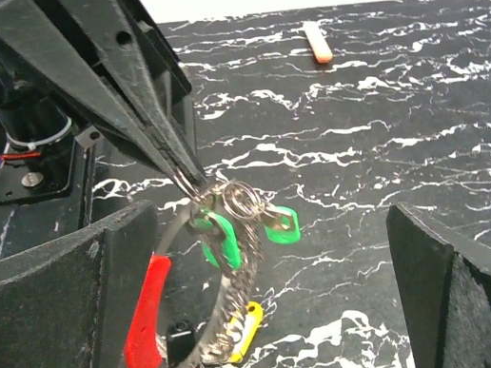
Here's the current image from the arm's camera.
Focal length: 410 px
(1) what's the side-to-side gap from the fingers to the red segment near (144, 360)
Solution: 6.8cm left
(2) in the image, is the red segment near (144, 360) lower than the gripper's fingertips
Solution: yes
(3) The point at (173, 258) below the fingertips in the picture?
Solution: yes
